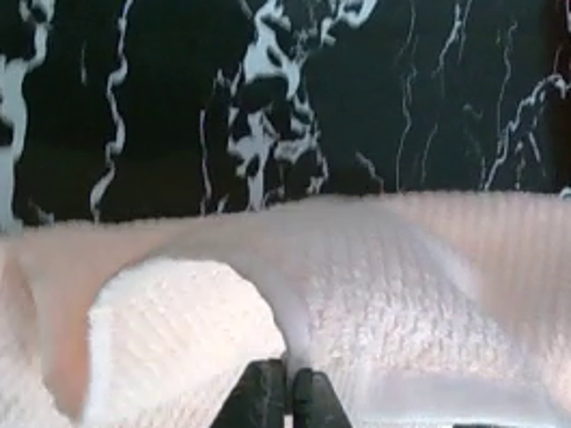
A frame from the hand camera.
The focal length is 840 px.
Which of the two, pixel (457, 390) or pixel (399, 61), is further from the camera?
pixel (399, 61)
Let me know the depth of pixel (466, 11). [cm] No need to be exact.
39
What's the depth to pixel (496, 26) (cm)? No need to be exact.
41
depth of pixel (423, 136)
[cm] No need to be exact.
39
